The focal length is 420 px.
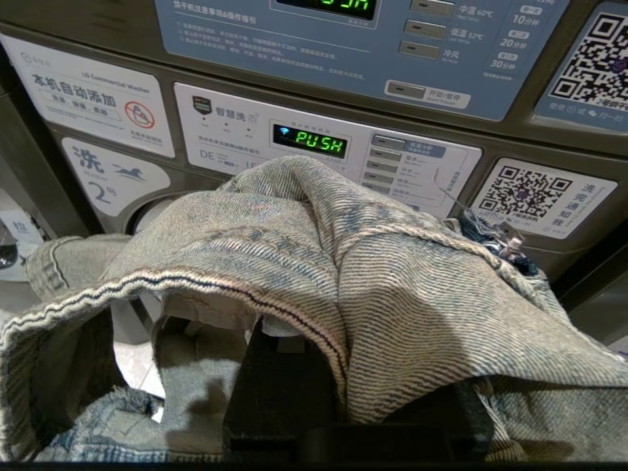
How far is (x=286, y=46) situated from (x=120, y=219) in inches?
16.36

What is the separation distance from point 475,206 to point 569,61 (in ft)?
0.527

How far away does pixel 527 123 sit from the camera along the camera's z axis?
1.099 feet

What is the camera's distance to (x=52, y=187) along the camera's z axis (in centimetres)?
65.8

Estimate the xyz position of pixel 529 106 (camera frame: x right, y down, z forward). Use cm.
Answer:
(16.0, -9.7, 32.2)

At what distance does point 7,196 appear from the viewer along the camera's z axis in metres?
0.672

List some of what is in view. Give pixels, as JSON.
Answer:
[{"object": "faded blue denim garment", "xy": [372, 261]}]

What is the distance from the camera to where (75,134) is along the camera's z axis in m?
0.484

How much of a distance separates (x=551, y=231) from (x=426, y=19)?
10.13 inches

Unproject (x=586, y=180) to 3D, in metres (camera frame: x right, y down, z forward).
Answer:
(0.233, -0.047, 0.372)

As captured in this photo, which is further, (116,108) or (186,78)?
(116,108)

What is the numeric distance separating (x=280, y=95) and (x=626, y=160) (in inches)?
11.25

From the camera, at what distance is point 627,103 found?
12.12 inches

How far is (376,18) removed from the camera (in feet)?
0.954

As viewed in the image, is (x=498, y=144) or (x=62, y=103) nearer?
(x=498, y=144)

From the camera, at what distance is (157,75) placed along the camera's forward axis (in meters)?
0.378

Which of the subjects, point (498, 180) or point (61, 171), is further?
point (61, 171)

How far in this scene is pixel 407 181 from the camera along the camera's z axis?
40.8 centimetres
